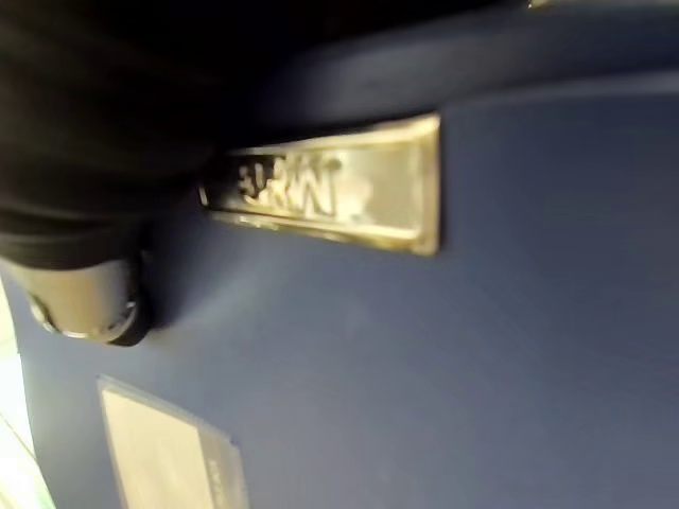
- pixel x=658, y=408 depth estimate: 10 cm.
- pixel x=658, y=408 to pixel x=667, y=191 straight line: 7 cm.
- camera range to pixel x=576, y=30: 9 cm.
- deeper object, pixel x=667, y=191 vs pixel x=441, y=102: Pixel x=441, y=102.
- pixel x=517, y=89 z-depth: 10 cm.
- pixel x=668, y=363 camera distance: 10 cm.
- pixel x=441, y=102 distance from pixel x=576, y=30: 4 cm.
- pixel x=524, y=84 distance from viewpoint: 10 cm.
